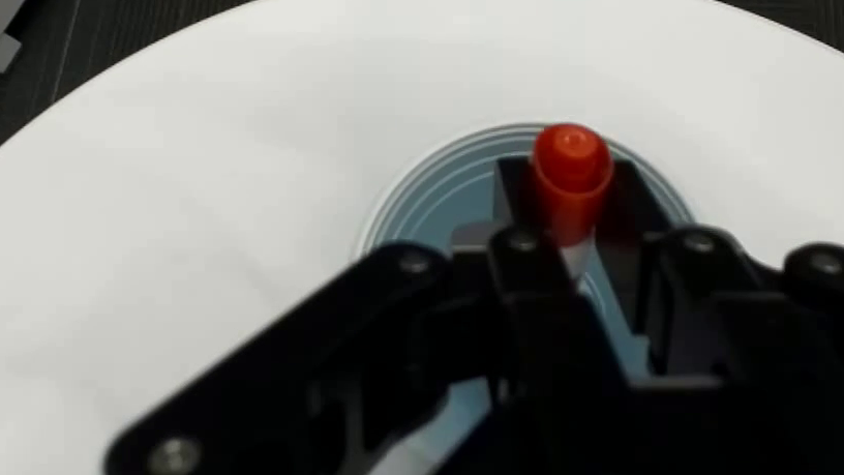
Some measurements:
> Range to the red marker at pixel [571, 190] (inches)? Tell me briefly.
The red marker at pixel [571, 190] appears at a camera distance of 6.0 inches.
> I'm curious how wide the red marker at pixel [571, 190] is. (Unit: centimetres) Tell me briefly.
The real-world width of the red marker at pixel [571, 190] is close to 1.3 centimetres.
